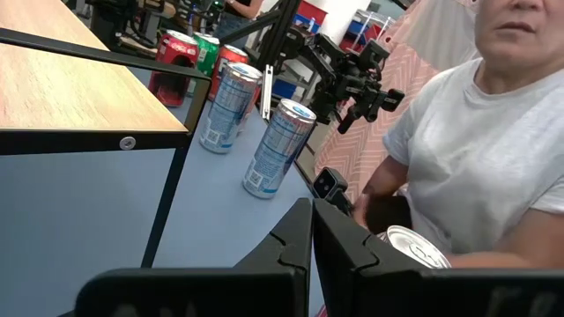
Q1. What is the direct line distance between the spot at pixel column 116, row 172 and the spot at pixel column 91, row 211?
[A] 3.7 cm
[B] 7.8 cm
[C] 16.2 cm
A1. B

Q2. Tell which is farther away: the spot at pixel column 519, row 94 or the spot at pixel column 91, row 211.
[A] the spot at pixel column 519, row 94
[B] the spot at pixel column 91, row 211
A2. A

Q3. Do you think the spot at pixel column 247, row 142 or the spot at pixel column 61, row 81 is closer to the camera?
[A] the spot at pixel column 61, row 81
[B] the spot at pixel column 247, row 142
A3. A

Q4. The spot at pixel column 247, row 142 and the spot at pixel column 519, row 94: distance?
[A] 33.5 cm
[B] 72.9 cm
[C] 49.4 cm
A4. C

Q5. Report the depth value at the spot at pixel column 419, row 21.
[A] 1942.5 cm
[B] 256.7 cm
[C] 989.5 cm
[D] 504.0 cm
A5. B

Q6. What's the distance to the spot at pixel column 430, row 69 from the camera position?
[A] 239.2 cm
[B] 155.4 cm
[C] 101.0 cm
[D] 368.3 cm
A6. A

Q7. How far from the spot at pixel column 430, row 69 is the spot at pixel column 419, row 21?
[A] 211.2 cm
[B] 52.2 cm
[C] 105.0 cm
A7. B

